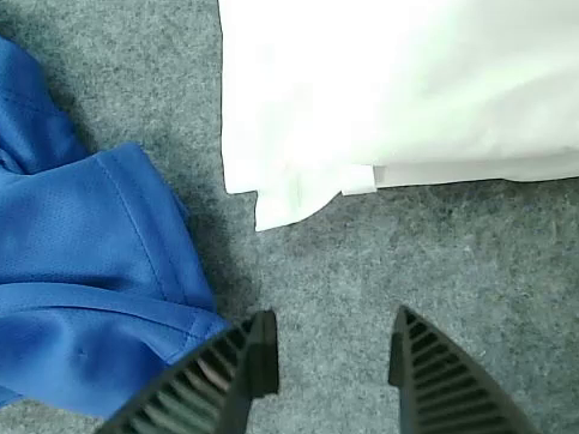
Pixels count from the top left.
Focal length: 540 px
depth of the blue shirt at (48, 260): 8in
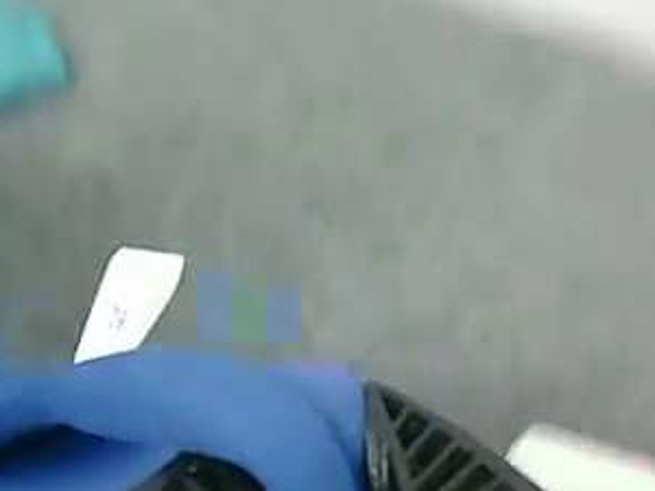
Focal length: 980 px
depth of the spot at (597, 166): 18in
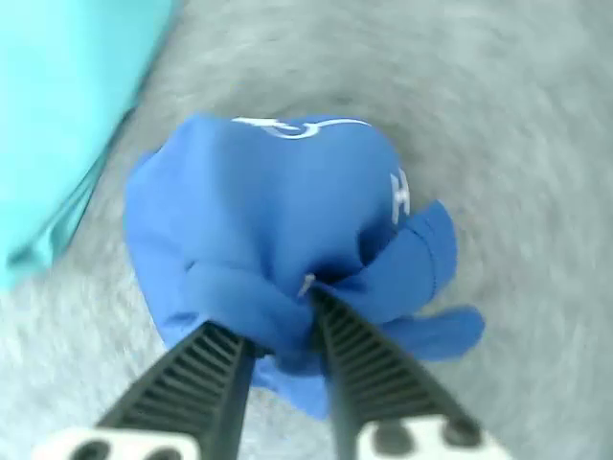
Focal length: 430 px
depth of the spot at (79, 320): 12in
